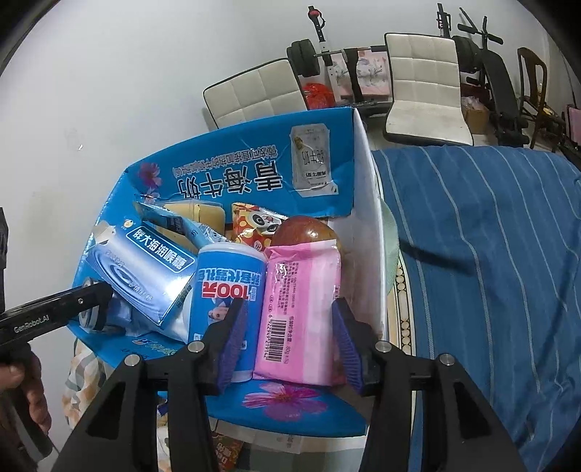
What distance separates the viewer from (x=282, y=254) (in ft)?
0.503

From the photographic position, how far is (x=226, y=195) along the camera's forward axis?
26.1cm

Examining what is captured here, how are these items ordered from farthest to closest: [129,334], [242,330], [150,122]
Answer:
1. [150,122]
2. [129,334]
3. [242,330]

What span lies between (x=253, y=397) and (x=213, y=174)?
9.27 inches

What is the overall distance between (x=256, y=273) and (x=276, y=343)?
0.151 ft

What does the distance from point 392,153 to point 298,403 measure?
0.320 m

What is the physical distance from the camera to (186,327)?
17.3 centimetres

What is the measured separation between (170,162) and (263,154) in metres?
0.132

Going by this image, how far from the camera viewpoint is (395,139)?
2.535 ft

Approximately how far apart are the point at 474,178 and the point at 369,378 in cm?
27.8

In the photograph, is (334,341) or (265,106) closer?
(334,341)

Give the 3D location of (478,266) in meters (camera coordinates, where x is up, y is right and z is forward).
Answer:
(-0.024, 0.194, 0.164)

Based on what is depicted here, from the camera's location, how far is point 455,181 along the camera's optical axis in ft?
0.695

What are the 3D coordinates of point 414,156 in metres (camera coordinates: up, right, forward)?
(0.123, 0.178, 0.261)

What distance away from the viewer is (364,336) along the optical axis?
8.3 cm

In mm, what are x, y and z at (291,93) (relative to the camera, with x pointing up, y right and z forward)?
(554, 11, 687)

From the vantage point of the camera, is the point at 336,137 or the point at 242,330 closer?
the point at 242,330

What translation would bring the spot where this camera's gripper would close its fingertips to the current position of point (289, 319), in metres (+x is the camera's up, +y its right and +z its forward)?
(-0.011, 0.000, 0.004)

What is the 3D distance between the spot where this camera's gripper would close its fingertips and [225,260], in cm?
4.7

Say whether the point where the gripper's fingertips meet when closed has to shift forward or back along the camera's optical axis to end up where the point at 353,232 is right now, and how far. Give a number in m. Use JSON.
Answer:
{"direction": "forward", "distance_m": 0.072}

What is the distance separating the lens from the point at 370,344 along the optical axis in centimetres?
7.8

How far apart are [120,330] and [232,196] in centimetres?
20.9

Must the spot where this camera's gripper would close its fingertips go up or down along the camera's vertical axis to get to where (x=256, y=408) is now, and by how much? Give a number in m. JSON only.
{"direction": "down", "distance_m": 0.050}

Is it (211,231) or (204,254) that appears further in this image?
(211,231)

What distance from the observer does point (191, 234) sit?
0.615 ft

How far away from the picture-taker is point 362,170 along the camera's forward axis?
0.534 feet

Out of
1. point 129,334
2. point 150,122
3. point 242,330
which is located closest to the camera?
point 242,330
